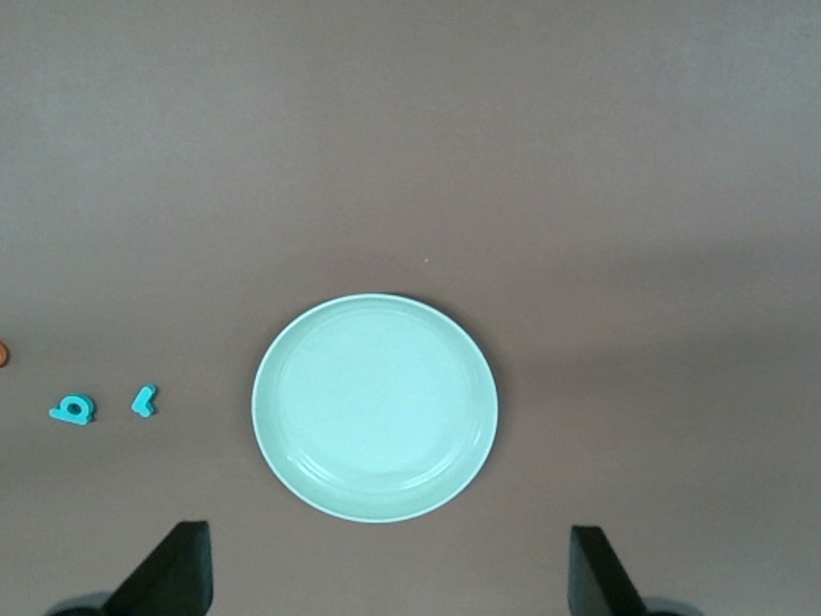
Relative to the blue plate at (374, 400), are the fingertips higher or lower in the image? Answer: lower
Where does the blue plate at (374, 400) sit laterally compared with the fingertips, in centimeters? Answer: 4 centimeters to the left
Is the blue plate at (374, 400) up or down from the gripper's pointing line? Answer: down
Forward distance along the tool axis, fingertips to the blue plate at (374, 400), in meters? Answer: 0.35 meters
